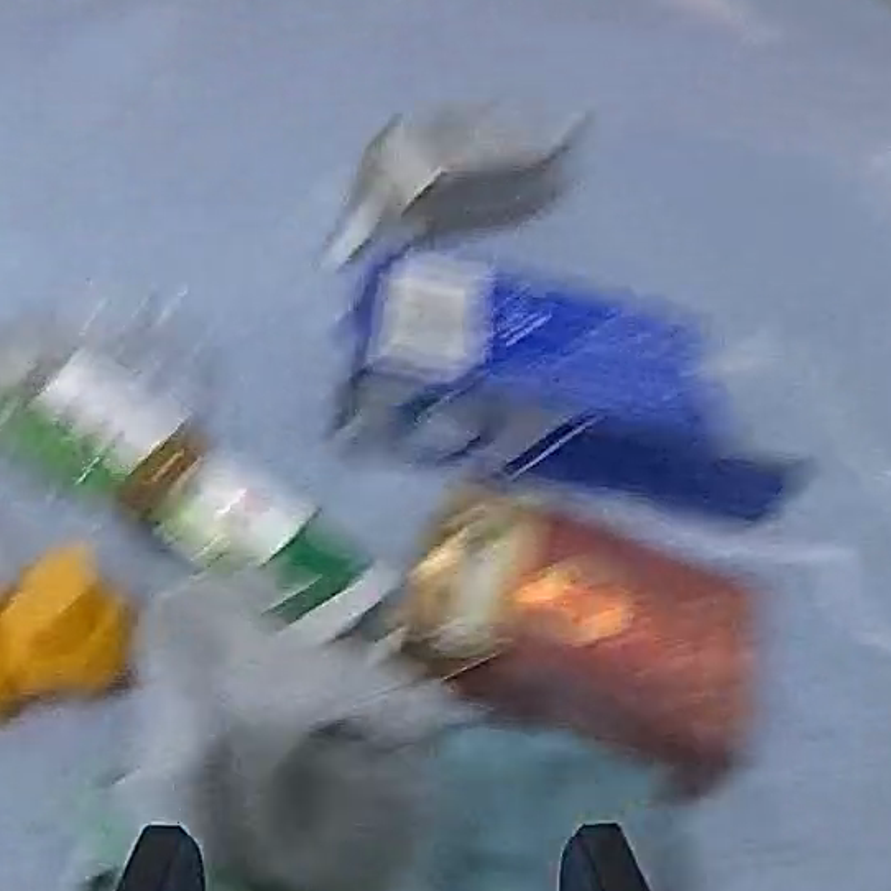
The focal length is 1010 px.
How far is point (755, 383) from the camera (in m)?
0.32
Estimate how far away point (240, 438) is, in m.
0.26
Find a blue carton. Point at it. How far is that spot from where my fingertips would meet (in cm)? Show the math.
Where the fingertips would meet: pixel (382, 855), depth ~ 13.1 cm
Blue carton: pixel (502, 373), depth ~ 25.2 cm
Forward = object depth - fingertip depth = 25.2 - 13.1 = 12.1 cm
Right of the fingertips ~ 3.0 cm
Down from the fingertips ~ -9.0 cm
Total distance = sqrt(forward**2 + right**2 + down**2) = sqrt(12.1**2 + 3.0**2 + (-9.0)**2) = 15.4 cm
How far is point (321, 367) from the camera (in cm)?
28.4
